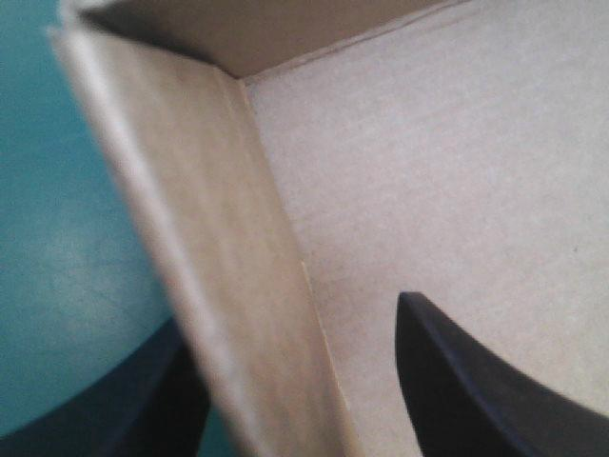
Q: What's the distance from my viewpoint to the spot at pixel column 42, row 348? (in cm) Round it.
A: 15 centimeters
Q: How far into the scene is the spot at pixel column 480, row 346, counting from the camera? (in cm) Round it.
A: 9 centimeters
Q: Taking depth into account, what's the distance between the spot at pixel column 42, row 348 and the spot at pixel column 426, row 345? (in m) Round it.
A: 0.12 meters
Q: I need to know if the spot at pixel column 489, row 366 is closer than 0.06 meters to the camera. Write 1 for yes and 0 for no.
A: 0
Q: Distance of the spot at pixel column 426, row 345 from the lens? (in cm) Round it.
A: 9 centimeters
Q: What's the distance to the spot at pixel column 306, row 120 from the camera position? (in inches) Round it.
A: 5 inches
